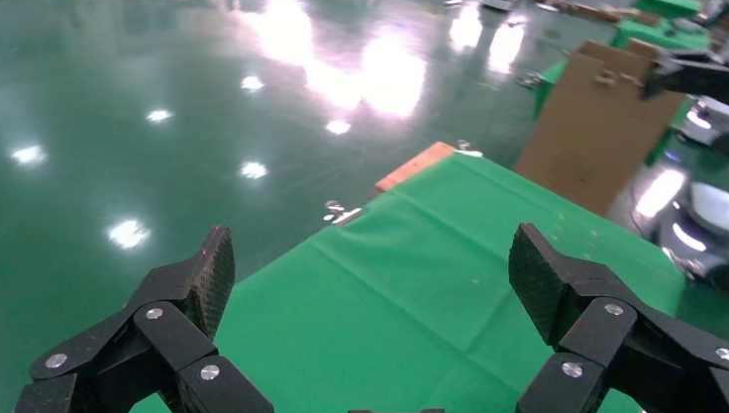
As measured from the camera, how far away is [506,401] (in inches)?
24.46

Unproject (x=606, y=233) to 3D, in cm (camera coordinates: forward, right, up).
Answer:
(104.7, 57.4, -6.4)

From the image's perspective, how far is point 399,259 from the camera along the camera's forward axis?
2.662ft

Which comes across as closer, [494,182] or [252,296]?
[252,296]

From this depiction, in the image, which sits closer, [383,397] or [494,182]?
[383,397]

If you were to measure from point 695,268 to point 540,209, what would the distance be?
1.60 meters

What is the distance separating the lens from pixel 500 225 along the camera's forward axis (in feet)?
3.18

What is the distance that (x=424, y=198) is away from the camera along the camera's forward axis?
0.99 meters

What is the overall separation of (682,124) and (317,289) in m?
4.11

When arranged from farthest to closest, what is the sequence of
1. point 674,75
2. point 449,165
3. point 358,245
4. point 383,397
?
point 449,165
point 358,245
point 383,397
point 674,75

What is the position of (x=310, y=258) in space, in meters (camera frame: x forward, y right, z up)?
(0.767, -0.097, -0.092)

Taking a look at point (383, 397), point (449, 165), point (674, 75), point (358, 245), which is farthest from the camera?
point (449, 165)

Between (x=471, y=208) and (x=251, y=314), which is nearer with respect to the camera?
(x=251, y=314)

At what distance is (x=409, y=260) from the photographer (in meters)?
0.81

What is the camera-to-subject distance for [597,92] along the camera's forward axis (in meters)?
1.63

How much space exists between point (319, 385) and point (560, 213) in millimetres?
762

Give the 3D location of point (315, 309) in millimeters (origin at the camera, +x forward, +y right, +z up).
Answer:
(678, -79, -164)

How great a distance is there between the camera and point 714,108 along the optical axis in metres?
3.58

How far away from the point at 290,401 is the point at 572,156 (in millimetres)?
1614

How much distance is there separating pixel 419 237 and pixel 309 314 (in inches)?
12.04

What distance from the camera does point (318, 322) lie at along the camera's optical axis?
0.66 m

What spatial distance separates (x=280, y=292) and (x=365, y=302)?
140 mm

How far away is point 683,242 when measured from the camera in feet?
6.91
